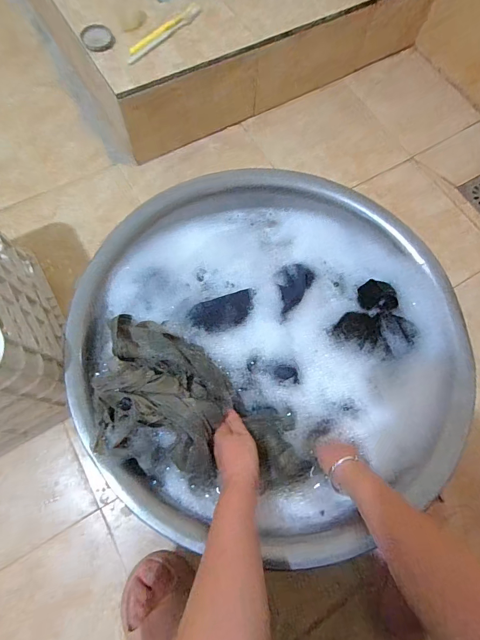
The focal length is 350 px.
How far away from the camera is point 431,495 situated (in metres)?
0.43

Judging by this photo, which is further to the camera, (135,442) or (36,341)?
(36,341)

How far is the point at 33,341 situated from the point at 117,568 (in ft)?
1.21

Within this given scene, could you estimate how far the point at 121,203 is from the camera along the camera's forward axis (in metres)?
0.73

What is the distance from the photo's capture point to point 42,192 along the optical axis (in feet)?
2.46

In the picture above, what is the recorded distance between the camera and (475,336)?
0.68 meters

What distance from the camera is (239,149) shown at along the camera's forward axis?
0.80 m

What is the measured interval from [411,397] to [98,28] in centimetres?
85.1

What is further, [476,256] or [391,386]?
[476,256]

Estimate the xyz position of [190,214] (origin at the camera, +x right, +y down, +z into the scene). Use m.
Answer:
(-0.083, -0.175, 0.574)

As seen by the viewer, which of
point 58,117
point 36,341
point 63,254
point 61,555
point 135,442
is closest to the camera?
point 135,442

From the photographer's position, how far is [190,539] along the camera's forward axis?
1.316 ft

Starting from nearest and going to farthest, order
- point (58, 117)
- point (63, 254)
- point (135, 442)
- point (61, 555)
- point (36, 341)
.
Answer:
point (135, 442)
point (36, 341)
point (61, 555)
point (63, 254)
point (58, 117)

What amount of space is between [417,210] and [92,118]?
773 millimetres

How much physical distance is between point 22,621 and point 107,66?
92.2 centimetres

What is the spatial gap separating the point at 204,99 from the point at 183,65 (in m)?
0.08

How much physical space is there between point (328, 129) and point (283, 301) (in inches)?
21.98

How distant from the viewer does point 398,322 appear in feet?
1.74

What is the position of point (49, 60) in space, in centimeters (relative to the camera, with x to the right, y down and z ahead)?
(-48.2, -65.9, 87.8)

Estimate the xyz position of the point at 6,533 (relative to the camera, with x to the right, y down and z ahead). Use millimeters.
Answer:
(-364, 333, 539)

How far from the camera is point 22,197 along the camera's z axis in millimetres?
731

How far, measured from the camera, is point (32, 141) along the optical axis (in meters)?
0.79

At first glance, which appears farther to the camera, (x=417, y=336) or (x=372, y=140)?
(x=372, y=140)
